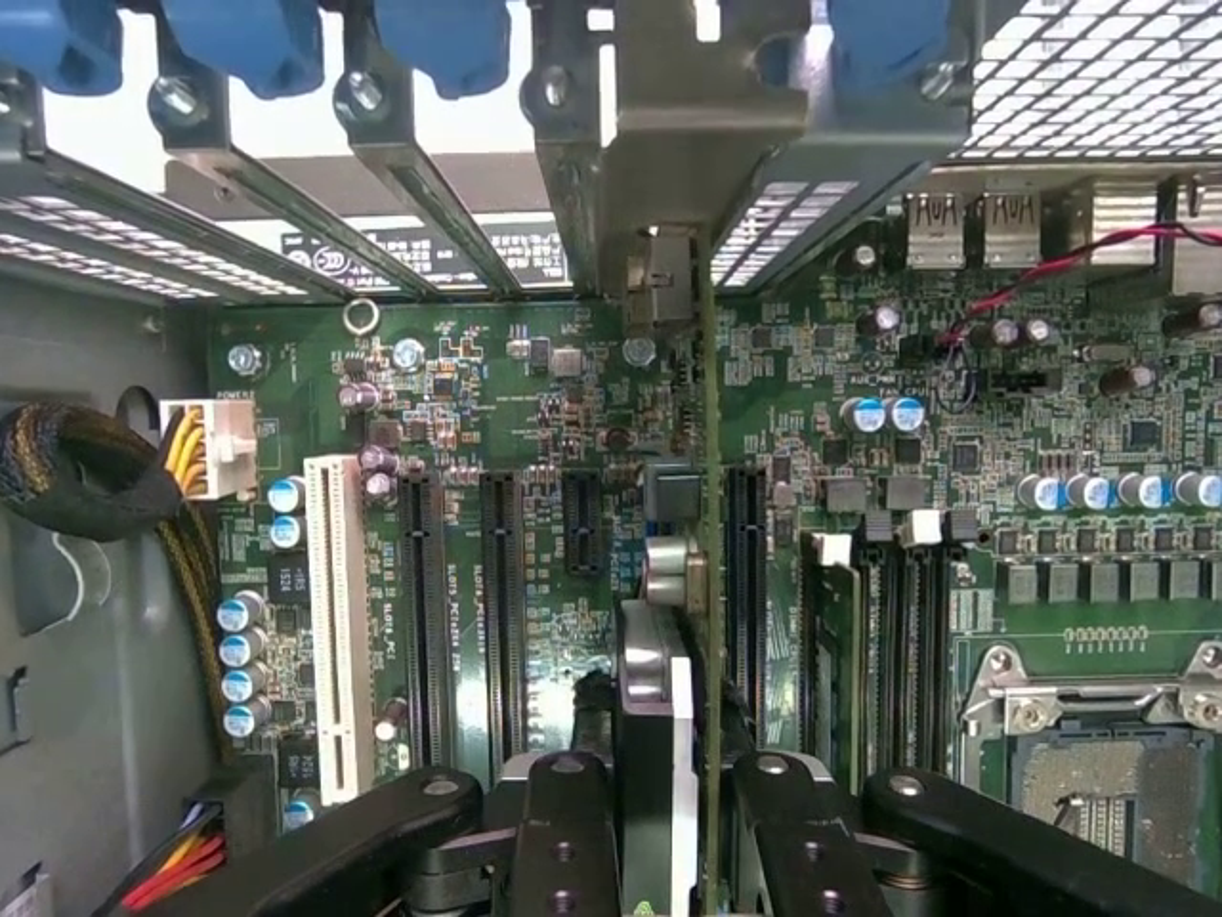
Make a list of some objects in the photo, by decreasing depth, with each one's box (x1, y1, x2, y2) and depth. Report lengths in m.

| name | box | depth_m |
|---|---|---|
| black PCIe slot | [397, 472, 454, 766] | 0.194 |
| black PCIe slot | [479, 472, 527, 779] | 0.191 |
| black PCIe slot | [561, 470, 603, 577] | 0.189 |
| silver cylindrical capacitor | [223, 695, 273, 739] | 0.187 |
| silver cylindrical capacitor | [216, 590, 265, 632] | 0.187 |
| black PCIe slot | [724, 468, 768, 743] | 0.187 |
| silver cylindrical capacitor | [338, 382, 382, 413] | 0.186 |
| silver cylindrical capacitor | [221, 661, 269, 703] | 0.186 |
| silver cylindrical capacitor | [1174, 472, 1222, 508] | 0.186 |
| silver cylindrical capacitor | [218, 627, 267, 669] | 0.186 |
| silver cylindrical capacitor | [267, 476, 306, 516] | 0.185 |
| silver cylindrical capacitor | [1016, 474, 1062, 512] | 0.185 |
| silver cylindrical capacitor | [1117, 472, 1167, 510] | 0.184 |
| silver cylindrical capacitor | [840, 397, 886, 434] | 0.184 |
| silver cylindrical capacitor | [1065, 474, 1111, 512] | 0.184 |
| white PCI slot | [304, 455, 374, 806] | 0.182 |
| blue plastic latch | [374, 0, 512, 99] | 0.072 |
| blue plastic latch | [827, 0, 949, 94] | 0.072 |
| blue plastic latch | [162, 0, 325, 99] | 0.070 |

